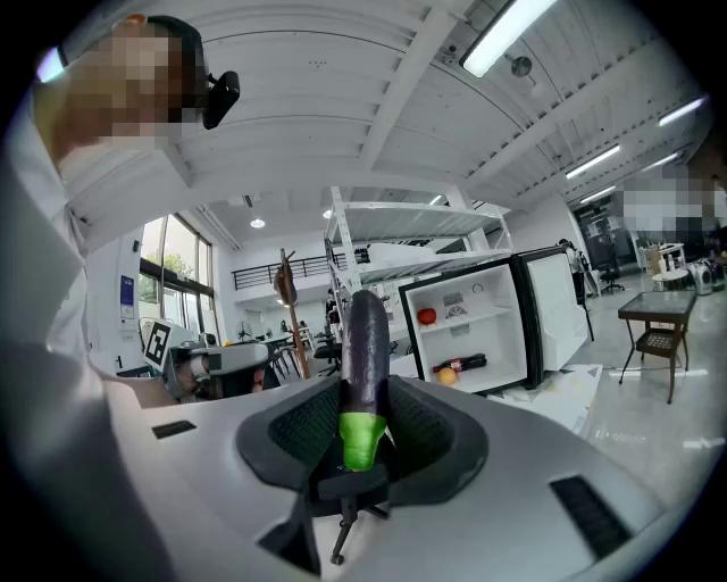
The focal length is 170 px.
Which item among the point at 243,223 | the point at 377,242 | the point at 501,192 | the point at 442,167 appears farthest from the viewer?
the point at 243,223

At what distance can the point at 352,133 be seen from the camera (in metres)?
1.367

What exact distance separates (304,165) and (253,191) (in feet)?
1.996

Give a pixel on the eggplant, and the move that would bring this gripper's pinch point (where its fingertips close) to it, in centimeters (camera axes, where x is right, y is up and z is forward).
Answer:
[367,348], offset (0.9, 1.2, 1.1)

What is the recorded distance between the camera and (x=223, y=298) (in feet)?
15.876

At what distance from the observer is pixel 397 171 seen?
6.241ft

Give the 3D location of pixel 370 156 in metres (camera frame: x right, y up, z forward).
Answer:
(0.064, 1.440, 1.566)

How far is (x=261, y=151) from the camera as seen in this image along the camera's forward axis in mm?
1262

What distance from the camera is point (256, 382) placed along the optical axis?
18.8 cm

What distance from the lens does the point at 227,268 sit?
542.6cm

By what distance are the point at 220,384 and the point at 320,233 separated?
7033 millimetres

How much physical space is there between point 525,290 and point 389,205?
958 millimetres

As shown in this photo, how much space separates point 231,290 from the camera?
17.719ft

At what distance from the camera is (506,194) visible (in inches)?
110.65

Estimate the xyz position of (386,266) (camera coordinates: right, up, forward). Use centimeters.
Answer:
(13.0, 14.4, 101.1)

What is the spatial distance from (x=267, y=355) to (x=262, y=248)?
7401mm

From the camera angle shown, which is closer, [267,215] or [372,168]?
[372,168]

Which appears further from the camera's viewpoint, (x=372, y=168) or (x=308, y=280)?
(x=308, y=280)
